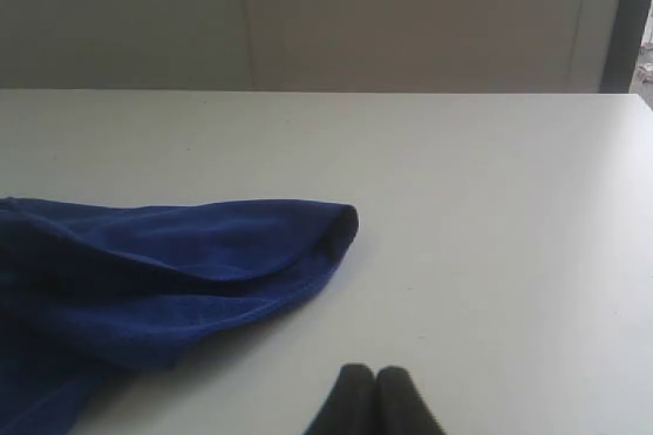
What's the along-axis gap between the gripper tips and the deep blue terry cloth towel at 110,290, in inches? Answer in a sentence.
For the fingertips to be even with the deep blue terry cloth towel at 110,290, the arm must advance 9.0 inches.
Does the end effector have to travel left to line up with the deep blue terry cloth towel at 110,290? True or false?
True.
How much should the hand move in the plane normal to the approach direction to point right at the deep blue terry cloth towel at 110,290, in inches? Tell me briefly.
You'd move 6.2 inches left and 2.8 inches down.
